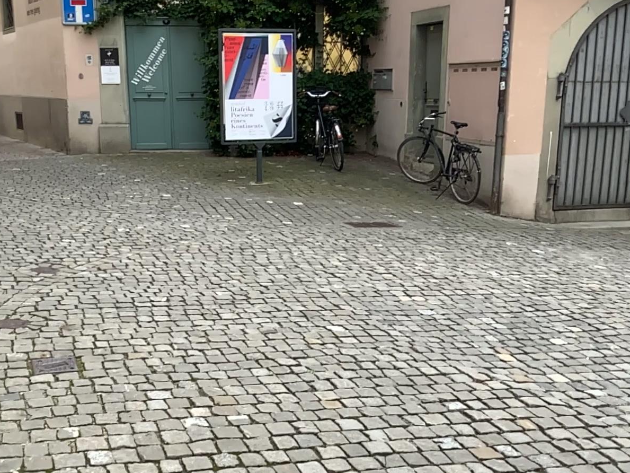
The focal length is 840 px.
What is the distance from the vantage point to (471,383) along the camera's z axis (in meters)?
4.19

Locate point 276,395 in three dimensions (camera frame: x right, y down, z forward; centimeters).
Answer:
(-17, 72, 377)

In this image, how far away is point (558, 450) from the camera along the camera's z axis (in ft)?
11.3

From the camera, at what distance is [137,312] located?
4903 millimetres

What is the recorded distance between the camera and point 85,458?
2975mm

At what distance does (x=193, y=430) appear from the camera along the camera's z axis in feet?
10.8

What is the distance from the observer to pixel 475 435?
11.6ft

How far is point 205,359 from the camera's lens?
165 inches

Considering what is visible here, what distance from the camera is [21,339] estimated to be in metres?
4.28

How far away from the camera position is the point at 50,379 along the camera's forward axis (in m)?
3.74
